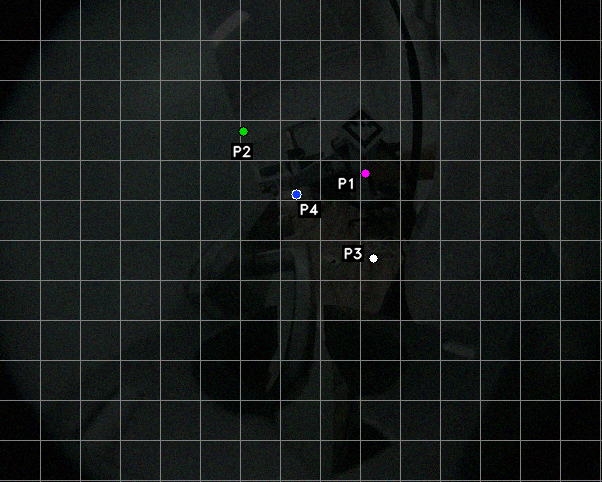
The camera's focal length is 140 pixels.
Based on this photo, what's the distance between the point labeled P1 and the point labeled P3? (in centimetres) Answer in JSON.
{"answer_cm": 130}

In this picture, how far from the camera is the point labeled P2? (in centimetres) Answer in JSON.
{"answer_cm": 299}

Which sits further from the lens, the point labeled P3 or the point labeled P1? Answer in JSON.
{"answer": "point labeled P3"}

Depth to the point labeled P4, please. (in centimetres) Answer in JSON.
{"answer_cm": 344}

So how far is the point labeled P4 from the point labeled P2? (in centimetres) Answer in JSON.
{"answer_cm": 218}

